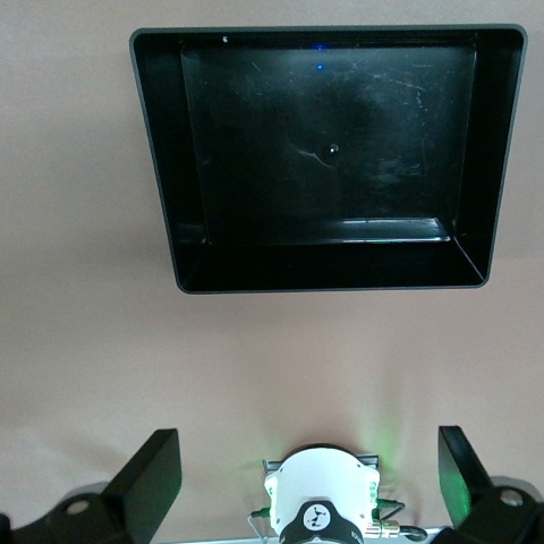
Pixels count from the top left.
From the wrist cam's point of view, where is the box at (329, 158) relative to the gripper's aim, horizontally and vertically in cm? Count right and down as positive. (+0.4, -15.0)
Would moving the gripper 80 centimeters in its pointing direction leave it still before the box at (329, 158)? No
